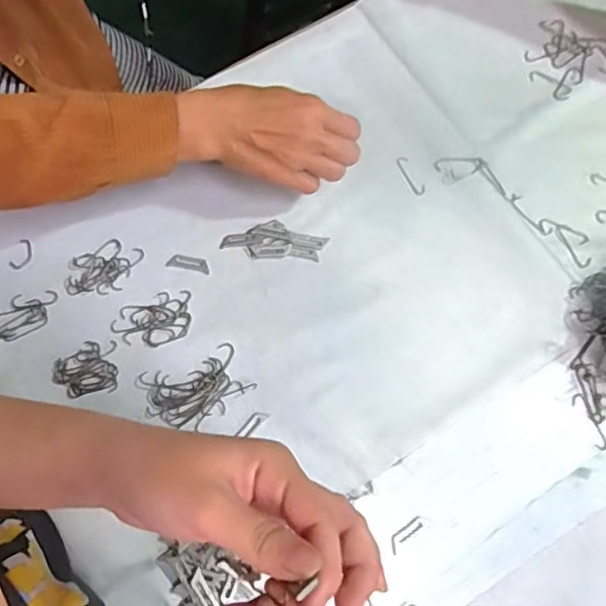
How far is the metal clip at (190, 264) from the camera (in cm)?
49.6
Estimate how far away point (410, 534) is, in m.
0.432
